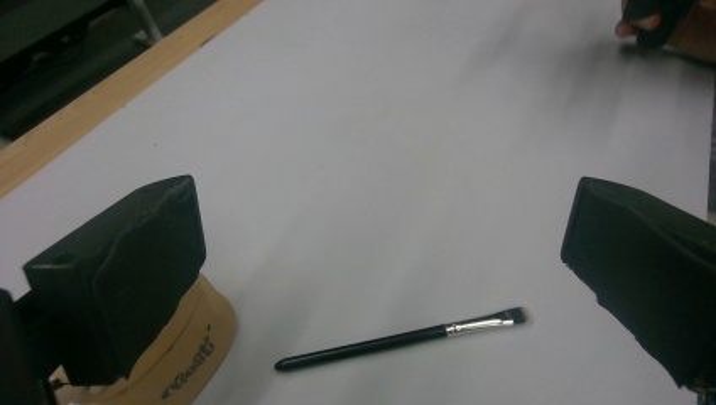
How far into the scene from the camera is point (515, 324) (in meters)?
0.217

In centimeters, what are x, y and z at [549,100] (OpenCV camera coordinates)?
(17.3, -9.3, 33.0)

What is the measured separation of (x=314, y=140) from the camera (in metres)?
0.325

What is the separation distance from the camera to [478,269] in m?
0.240

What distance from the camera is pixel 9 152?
0.379 metres

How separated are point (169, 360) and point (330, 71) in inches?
12.04

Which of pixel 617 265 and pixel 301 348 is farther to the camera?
pixel 301 348

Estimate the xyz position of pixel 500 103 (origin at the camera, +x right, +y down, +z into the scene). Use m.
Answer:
(0.130, -0.090, 0.333)

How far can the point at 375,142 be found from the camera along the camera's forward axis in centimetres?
31.7

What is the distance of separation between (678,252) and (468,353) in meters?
0.169

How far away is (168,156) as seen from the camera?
0.328 metres

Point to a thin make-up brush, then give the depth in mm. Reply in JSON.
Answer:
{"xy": [402, 338], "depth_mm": 217}

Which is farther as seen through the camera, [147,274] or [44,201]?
[44,201]

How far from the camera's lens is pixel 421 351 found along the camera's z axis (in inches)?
8.39

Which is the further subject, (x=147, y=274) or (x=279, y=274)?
(x=279, y=274)

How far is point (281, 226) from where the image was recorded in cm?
27.3

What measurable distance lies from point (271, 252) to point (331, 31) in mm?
294

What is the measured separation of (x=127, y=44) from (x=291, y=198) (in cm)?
197.4
